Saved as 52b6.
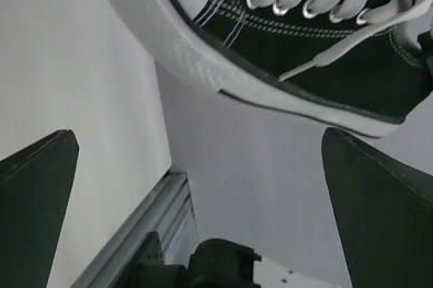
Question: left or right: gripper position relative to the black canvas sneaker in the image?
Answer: left

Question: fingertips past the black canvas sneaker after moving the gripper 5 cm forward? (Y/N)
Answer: N

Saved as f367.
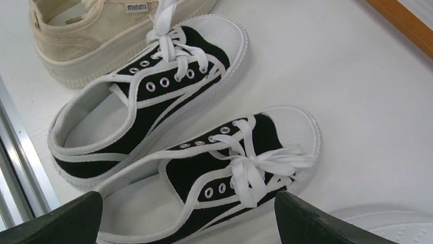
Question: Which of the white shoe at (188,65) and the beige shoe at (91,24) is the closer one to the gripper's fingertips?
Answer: the white shoe

